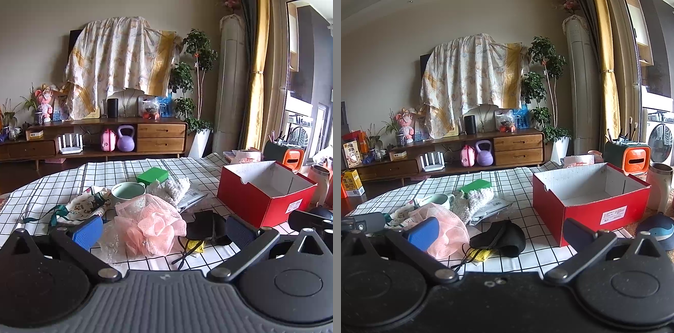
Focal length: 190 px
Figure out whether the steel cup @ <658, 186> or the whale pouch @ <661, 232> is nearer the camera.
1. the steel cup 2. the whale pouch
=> 2.
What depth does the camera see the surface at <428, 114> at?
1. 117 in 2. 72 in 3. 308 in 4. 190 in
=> 2.
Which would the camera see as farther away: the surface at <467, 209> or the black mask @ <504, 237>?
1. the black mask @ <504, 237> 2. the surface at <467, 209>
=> 2.
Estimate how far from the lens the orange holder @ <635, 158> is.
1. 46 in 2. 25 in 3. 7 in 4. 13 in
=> 2.
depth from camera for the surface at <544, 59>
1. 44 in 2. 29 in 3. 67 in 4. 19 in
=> 3.
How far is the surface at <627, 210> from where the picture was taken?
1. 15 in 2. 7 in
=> 1.
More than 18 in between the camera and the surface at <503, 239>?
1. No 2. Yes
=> 1.
